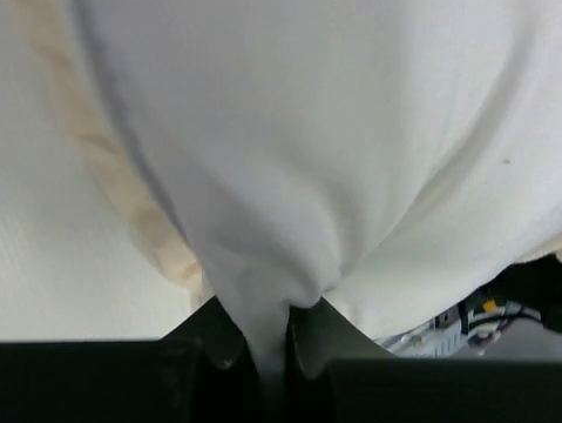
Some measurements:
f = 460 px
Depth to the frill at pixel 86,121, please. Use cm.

That's 20.5 centimeters.

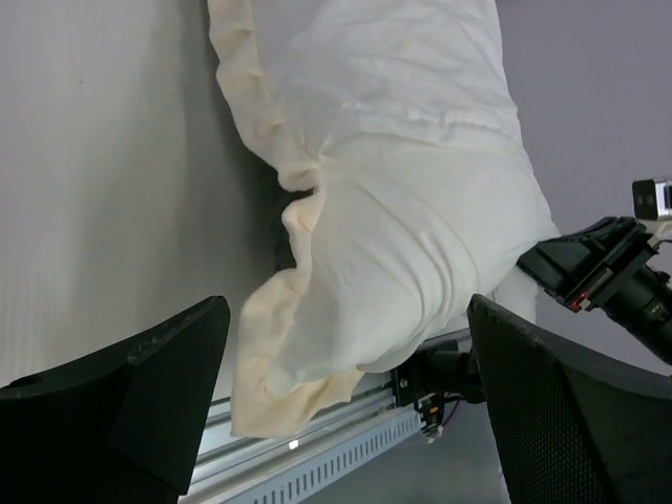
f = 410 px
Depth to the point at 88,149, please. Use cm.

That's 31.8 centimeters.

